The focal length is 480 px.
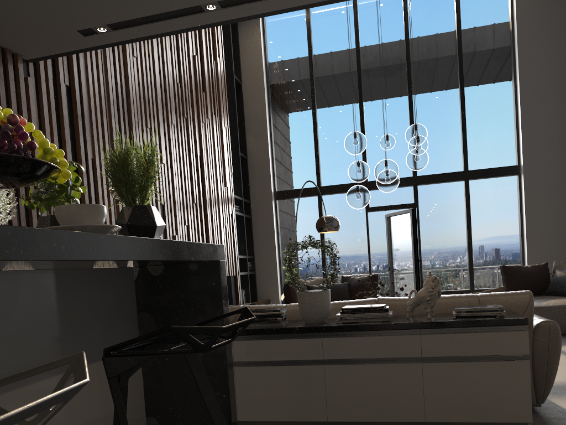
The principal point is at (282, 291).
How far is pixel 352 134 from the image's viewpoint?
5021 millimetres

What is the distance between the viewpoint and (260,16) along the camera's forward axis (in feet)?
9.95

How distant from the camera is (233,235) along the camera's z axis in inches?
297

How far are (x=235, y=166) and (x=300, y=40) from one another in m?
2.72

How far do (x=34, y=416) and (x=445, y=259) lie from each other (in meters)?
8.29

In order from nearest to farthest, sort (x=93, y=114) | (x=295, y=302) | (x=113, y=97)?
1. (x=93, y=114)
2. (x=113, y=97)
3. (x=295, y=302)

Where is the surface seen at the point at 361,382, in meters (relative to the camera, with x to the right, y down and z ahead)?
(0.47, 0.54, 2.89)

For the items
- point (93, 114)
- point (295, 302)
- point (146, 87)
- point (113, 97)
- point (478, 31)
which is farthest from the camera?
point (478, 31)

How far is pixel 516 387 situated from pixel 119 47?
4438 mm

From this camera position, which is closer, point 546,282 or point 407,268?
point 546,282

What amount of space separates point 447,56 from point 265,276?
4994 mm

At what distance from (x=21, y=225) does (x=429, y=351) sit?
2.77m

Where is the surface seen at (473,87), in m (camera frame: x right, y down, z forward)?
(3.28, -3.49, 8.31)

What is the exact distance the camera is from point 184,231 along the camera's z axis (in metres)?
5.81

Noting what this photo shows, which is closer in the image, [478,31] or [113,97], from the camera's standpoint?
[113,97]

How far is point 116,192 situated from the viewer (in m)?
1.41

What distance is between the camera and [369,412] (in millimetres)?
2895

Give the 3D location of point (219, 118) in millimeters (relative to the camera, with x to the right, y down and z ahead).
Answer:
(-943, -2568, 7205)

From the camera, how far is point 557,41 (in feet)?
25.4

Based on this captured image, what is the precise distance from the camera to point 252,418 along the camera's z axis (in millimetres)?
3069

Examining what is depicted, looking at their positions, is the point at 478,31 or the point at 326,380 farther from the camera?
the point at 478,31

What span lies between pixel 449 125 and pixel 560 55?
6.28 feet

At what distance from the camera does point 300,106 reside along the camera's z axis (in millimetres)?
9009
